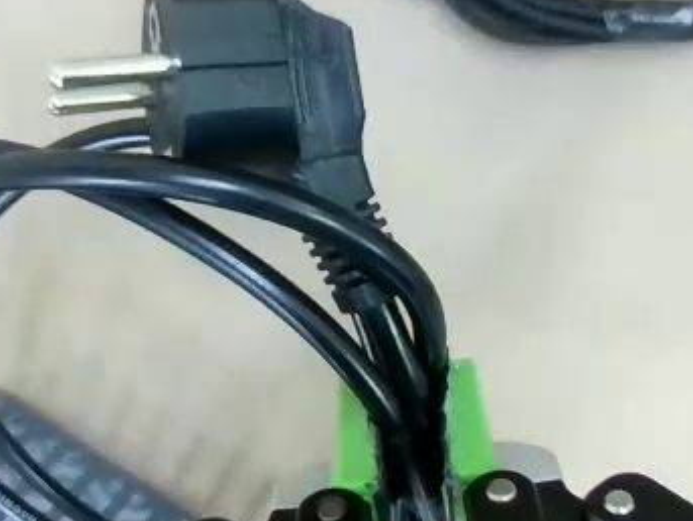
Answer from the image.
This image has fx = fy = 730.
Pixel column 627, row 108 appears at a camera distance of 21.0 cm.
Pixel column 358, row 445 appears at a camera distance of 12.6 cm.
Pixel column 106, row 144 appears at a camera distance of 12.2 cm.
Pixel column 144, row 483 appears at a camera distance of 29.8 cm.
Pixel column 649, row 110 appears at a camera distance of 20.9 cm.
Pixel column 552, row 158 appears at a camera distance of 22.0 cm.
